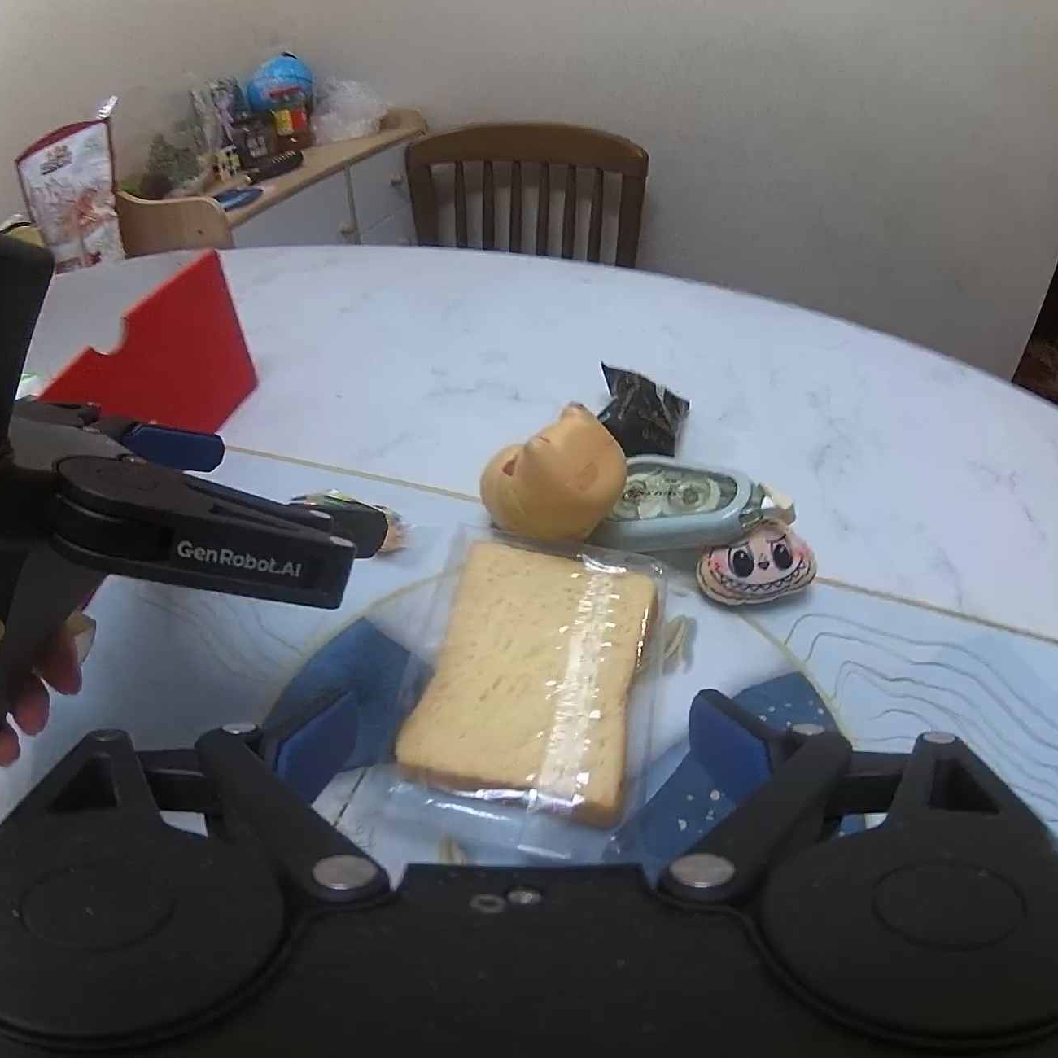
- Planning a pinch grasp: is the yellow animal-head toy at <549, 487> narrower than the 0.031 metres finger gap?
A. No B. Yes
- A. No
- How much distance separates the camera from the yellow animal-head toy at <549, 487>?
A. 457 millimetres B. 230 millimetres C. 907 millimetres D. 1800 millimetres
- B. 230 millimetres
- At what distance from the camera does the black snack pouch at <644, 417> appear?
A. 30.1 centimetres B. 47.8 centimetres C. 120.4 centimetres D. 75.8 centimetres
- A. 30.1 centimetres
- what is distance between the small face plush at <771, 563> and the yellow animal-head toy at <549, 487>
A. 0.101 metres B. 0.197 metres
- A. 0.101 metres
